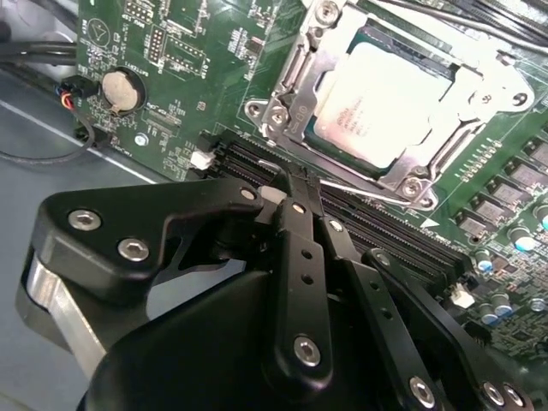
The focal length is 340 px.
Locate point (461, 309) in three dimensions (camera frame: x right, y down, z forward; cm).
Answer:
(9.6, 5.4, 17.2)

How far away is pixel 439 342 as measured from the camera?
0.305 feet

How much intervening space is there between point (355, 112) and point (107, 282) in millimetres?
116

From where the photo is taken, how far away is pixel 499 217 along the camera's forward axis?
158 mm

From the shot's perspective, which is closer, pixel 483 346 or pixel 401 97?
pixel 401 97

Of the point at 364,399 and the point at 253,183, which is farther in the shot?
the point at 253,183

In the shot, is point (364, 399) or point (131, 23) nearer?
point (364, 399)

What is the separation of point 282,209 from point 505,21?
0.338 ft

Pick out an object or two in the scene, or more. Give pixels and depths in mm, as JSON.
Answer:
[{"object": "cover", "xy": [296, 81], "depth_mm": 145}, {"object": "lever", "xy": [368, 195], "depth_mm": 168}]

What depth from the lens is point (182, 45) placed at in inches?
6.12

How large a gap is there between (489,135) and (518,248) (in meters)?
0.06

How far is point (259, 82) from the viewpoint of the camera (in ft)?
0.51

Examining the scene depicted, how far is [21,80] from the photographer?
208 millimetres

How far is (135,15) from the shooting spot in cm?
15.4

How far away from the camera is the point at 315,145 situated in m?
0.16

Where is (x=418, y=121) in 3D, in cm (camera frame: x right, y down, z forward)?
(6.0, -3.4, 13.9)

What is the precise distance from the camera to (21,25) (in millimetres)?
190

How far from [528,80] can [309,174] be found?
9.1cm
